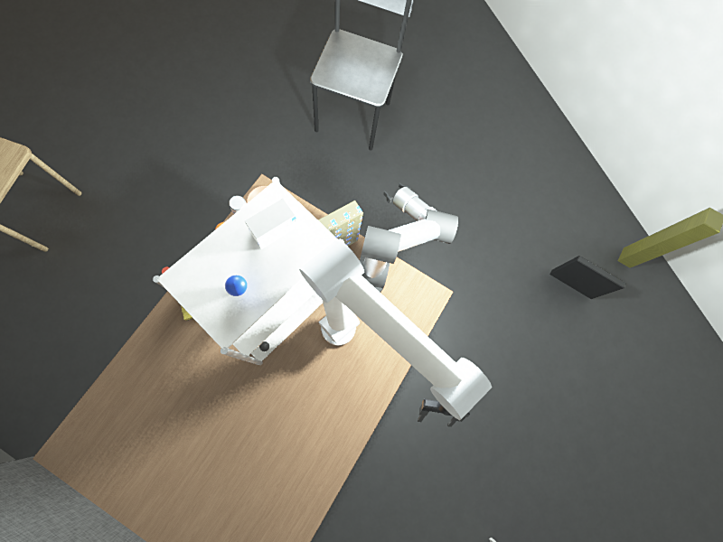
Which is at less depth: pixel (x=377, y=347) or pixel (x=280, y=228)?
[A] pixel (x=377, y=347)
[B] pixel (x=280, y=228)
[B] pixel (x=280, y=228)
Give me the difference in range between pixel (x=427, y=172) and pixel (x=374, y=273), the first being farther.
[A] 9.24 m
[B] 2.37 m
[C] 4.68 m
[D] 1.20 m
[D] 1.20 m
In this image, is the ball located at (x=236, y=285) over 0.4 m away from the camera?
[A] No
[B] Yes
[B] Yes
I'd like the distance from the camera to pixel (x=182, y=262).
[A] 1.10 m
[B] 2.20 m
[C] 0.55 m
[A] 1.10 m
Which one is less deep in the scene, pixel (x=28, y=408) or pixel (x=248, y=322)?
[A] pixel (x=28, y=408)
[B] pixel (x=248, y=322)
[B] pixel (x=248, y=322)
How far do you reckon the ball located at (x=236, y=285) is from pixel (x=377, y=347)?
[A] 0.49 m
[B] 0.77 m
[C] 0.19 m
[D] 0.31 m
[B] 0.77 m
